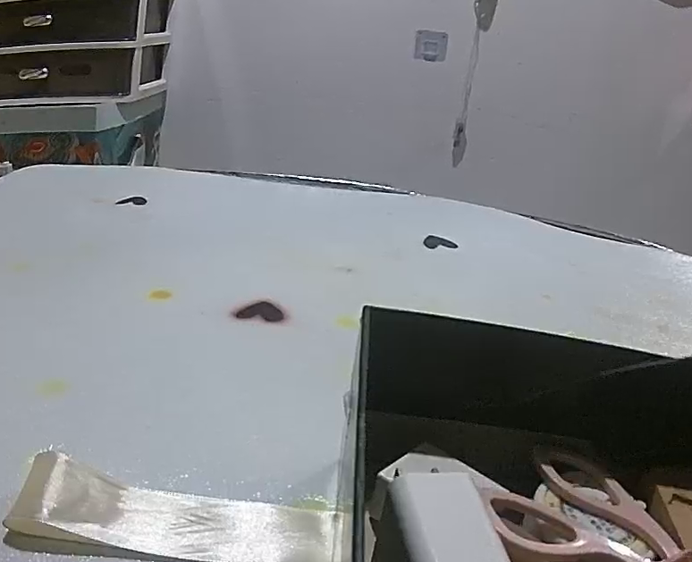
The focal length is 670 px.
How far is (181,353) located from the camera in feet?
1.069

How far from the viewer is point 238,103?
122.5 cm

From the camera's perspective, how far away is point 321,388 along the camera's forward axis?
312 millimetres

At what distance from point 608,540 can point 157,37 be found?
1109mm

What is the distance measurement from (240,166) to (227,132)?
7.1 centimetres

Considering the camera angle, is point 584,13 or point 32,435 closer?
point 32,435

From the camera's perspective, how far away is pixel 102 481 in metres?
0.223

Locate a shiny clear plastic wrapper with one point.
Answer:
(181,521)

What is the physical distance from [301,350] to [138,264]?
144 millimetres

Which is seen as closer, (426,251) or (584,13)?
(426,251)

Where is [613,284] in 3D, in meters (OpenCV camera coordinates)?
(0.214, -0.005, 0.511)

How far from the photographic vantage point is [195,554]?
20.3 cm

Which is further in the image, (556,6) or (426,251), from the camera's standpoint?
(556,6)

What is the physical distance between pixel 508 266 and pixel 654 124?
2.829ft

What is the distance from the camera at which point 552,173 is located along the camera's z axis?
1222 mm

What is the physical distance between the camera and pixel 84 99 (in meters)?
0.982

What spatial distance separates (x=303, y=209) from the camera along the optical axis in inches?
21.92

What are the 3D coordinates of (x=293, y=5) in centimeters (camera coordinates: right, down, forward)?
(-9.2, -51.3, 115.2)
